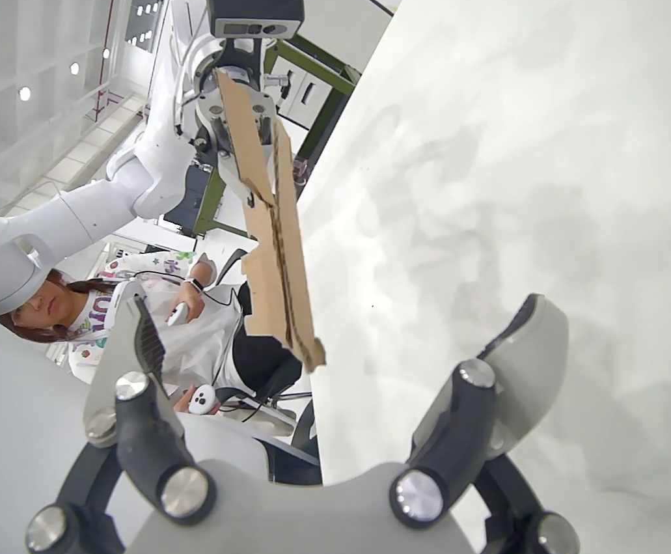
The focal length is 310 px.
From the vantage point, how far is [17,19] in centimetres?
338.6

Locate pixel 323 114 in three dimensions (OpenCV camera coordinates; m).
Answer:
(-0.048, -0.630, 1.196)

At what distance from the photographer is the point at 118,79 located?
5.619 metres

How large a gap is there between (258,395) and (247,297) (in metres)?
0.305

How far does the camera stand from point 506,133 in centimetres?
26.6

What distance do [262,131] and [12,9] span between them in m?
6.048

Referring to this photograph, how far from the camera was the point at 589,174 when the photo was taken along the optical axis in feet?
0.657

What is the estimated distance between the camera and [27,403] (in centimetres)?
31.4

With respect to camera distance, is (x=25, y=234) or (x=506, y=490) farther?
(x=25, y=234)

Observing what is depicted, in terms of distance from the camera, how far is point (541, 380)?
0.080 meters

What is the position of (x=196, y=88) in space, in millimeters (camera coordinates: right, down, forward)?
(-136, -185, 292)

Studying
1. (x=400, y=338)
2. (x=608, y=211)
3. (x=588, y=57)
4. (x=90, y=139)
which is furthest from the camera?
(x=90, y=139)

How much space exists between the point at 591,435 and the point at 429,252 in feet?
0.626

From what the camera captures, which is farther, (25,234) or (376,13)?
(376,13)

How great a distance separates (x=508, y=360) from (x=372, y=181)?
0.397 metres

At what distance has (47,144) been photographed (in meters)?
4.822

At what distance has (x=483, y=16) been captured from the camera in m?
0.318

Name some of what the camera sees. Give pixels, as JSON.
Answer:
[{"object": "carton", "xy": [280, 254]}]
